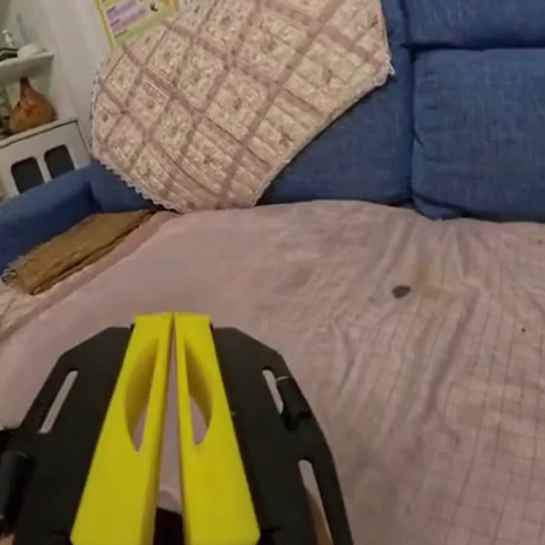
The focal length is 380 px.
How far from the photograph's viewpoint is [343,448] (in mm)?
527

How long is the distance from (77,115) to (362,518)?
326.6 cm

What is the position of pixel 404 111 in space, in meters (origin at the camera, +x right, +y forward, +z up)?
(0.467, 1.244, 0.552)

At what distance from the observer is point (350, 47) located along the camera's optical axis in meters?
1.22

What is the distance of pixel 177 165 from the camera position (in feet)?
5.52

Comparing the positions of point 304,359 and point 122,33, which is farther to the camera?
point 122,33

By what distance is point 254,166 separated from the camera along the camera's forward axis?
1.48 m

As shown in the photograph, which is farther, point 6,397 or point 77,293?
point 77,293

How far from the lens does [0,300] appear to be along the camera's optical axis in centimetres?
141.3

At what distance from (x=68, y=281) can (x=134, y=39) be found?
4.778 feet

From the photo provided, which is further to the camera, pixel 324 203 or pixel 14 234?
pixel 14 234

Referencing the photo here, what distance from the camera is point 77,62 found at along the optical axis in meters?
2.59

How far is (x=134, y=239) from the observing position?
1.55m

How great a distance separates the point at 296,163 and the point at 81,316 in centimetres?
93.1

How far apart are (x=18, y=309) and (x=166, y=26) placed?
153.6cm

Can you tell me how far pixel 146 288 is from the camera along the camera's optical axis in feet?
3.71

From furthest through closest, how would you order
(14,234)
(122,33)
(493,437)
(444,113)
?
(122,33) > (14,234) > (444,113) > (493,437)

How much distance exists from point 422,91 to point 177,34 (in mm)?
1143

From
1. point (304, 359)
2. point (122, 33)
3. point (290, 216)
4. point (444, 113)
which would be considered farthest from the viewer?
point (122, 33)

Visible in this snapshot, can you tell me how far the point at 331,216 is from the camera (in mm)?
1326

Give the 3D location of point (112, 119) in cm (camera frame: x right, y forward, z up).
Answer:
(-85.4, 192.2, 88.5)

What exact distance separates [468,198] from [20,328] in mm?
1532

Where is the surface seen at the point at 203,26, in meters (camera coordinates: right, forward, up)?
(-0.253, 1.499, 1.103)
